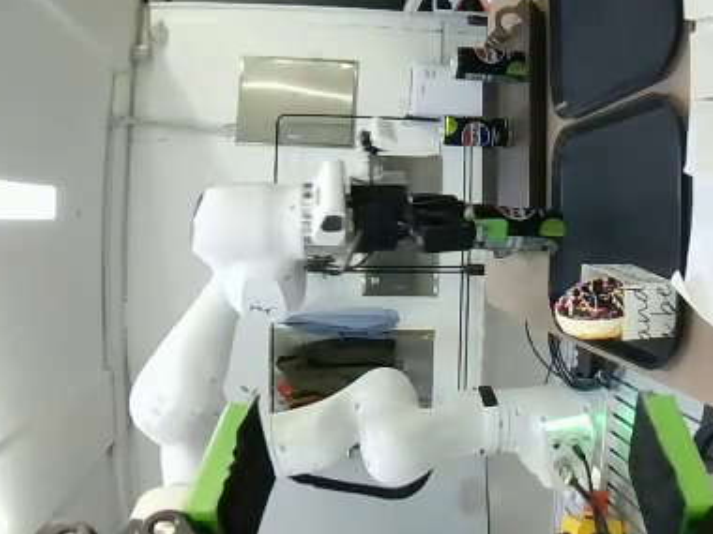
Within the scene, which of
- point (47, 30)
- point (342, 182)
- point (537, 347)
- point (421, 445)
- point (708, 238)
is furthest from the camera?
point (47, 30)

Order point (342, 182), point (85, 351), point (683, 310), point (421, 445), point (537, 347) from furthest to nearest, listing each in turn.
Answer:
point (85, 351) > point (537, 347) > point (421, 445) > point (342, 182) > point (683, 310)

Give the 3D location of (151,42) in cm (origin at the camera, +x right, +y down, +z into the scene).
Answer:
(-140.0, -147.3, 423.8)

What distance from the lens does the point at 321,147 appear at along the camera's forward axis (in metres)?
4.332

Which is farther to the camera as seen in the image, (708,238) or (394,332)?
(394,332)

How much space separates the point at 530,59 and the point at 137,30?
384.3 centimetres

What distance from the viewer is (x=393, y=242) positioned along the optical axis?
756mm

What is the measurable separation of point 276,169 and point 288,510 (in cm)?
219.0

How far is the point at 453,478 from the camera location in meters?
4.148

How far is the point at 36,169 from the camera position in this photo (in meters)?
3.278

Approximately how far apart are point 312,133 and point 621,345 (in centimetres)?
380.8

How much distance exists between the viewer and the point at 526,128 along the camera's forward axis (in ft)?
3.343

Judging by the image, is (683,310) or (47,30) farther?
(47,30)

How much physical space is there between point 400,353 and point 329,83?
1783mm

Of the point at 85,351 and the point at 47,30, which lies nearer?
the point at 47,30

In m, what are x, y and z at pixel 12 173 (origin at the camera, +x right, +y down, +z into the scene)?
(-1.721, -0.434, 3.066)

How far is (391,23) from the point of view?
4251mm

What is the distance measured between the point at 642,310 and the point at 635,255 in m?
0.115

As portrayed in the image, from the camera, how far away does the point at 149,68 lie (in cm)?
427.0

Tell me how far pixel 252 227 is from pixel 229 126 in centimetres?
375.1

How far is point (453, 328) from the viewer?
412.4 centimetres

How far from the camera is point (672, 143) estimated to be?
1.863ft

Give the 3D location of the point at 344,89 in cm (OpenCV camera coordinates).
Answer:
(-9.1, -115.0, 430.2)
